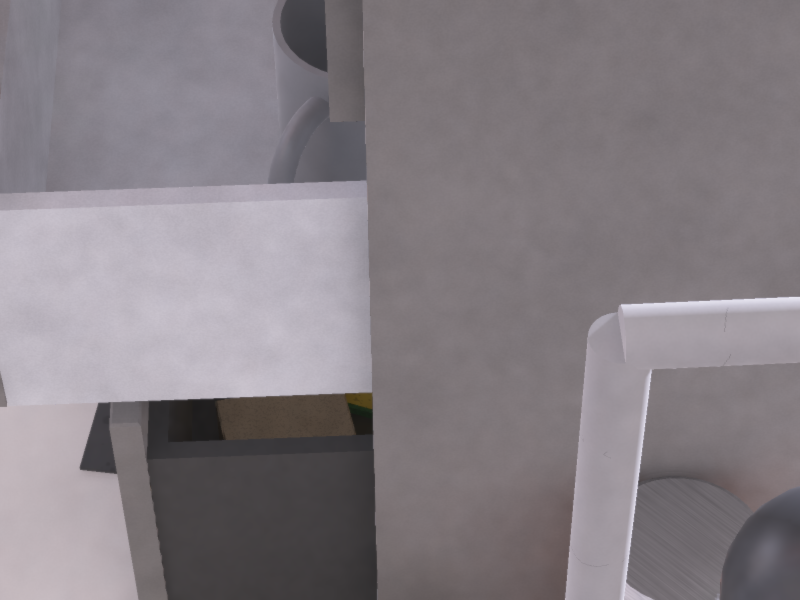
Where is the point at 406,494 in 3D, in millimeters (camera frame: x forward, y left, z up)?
(873, -3, -75)

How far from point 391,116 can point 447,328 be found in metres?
0.107

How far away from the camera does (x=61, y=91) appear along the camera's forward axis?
956 millimetres

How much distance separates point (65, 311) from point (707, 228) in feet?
0.755

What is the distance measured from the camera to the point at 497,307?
0.792 meters

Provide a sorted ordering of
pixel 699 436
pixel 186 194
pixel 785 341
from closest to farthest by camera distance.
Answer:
1. pixel 785 341
2. pixel 186 194
3. pixel 699 436

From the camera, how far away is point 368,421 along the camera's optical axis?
101.9cm

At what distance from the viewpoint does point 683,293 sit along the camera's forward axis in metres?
0.790

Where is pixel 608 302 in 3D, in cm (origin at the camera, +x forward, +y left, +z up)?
(79.2, -7.3, -0.1)

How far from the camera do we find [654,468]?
2.845 ft

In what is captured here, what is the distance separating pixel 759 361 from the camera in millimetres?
568

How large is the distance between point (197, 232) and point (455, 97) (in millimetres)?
117

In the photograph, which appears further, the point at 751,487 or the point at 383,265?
the point at 751,487

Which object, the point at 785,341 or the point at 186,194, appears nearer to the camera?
the point at 785,341

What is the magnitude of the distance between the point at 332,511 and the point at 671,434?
0.477 feet

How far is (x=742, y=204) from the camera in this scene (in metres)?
0.757

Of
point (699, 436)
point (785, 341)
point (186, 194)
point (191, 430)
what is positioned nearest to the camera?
point (785, 341)

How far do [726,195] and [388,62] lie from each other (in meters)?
0.130

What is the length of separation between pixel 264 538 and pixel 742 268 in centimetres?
24.7

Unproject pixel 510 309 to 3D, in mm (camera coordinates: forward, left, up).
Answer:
(793, -39, -3)

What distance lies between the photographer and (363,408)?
101.7cm

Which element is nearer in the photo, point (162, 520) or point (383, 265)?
point (383, 265)

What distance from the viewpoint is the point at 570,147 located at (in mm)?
733
